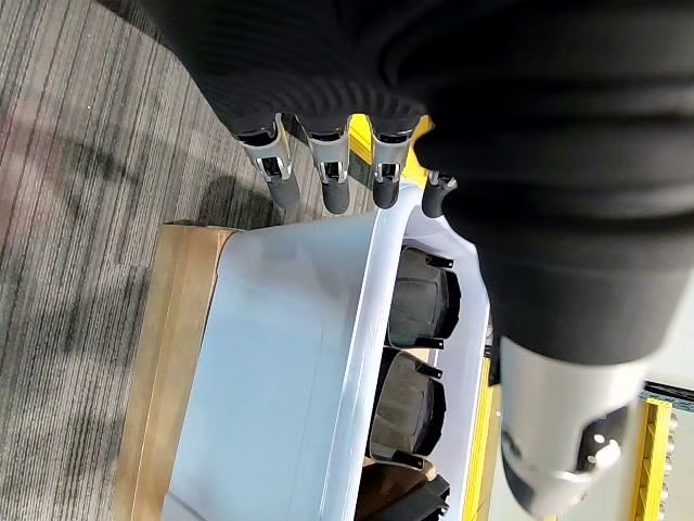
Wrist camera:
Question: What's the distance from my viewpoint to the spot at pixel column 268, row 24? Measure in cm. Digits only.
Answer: 6.0

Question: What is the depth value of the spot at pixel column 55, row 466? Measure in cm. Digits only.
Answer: 43.7

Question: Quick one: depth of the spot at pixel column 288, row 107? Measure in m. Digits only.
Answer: 0.090

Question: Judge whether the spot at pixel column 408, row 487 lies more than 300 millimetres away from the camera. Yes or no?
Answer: yes

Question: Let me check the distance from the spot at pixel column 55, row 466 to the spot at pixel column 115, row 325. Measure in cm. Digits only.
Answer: 19.1

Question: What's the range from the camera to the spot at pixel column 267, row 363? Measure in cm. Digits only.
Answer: 33.1

